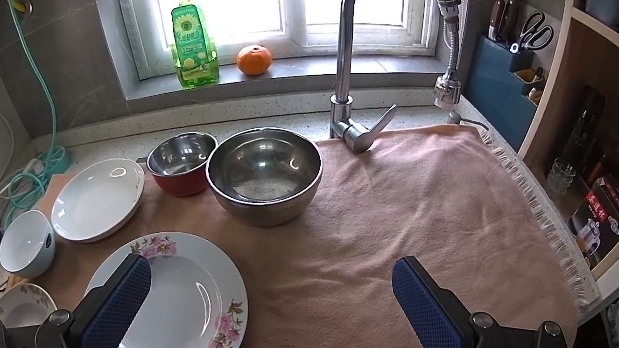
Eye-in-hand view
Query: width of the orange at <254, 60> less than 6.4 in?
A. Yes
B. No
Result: A. Yes
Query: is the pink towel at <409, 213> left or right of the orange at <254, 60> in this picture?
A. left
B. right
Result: B. right
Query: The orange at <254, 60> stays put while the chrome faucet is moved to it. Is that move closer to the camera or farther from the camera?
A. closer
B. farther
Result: B. farther
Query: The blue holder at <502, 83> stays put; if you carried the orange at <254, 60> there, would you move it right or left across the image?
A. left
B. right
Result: B. right
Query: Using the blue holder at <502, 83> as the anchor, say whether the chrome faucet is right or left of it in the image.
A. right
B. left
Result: B. left
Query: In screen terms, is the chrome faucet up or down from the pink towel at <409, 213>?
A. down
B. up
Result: B. up
